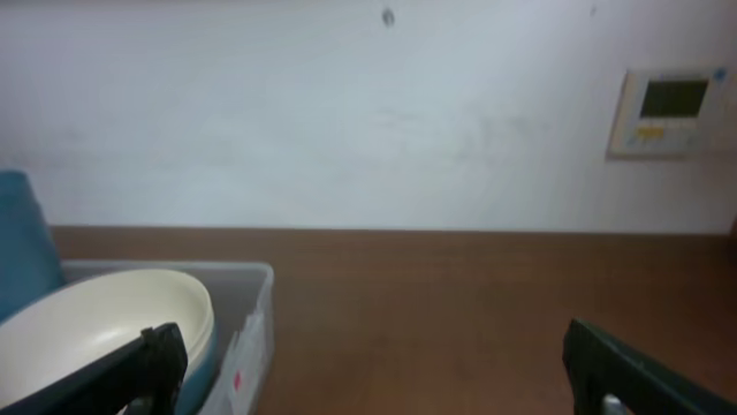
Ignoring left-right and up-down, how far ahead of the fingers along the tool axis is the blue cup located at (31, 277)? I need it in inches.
8.0 in

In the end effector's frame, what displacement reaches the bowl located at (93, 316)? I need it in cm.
26.5 cm to the left / 17.5 cm down / 20.8 cm forward

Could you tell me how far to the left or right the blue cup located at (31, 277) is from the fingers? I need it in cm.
30.2 cm to the left

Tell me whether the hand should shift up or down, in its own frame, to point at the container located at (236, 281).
down

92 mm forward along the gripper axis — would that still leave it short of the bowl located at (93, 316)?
yes

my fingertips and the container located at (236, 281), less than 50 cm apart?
yes

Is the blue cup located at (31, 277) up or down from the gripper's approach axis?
down

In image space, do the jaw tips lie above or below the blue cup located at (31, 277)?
below

